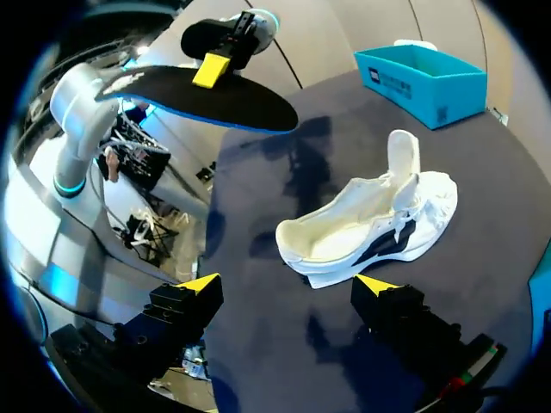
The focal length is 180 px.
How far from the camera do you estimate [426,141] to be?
296mm

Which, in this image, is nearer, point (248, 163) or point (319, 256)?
point (319, 256)

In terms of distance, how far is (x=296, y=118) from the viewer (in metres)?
0.168

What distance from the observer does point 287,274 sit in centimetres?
30.0

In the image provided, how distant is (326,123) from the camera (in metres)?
0.476

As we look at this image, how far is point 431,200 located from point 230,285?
0.376 m

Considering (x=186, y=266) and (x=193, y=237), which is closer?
(x=186, y=266)

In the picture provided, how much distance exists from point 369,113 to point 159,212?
10.323 ft

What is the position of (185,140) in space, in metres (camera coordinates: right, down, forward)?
(-1.159, -0.808, 1.712)

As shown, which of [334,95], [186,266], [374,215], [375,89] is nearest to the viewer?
[374,215]

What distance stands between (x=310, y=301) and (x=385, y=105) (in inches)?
21.41

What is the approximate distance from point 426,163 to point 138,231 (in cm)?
243.6

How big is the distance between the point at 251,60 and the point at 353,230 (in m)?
1.546

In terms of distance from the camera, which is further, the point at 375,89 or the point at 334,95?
the point at 334,95

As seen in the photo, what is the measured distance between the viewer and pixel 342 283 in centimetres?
25.1

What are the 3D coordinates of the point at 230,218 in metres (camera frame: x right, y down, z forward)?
(-0.145, 0.016, 0.443)

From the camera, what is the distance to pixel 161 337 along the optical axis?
0.043 metres

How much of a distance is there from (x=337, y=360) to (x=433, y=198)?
255mm

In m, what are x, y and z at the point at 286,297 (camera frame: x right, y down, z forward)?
(-0.002, 0.142, 0.278)

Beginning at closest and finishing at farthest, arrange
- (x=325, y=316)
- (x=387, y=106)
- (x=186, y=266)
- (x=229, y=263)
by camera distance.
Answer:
(x=325, y=316)
(x=229, y=263)
(x=387, y=106)
(x=186, y=266)

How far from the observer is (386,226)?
171 millimetres

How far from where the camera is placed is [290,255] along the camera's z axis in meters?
0.196

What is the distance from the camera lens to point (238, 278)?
33.9cm
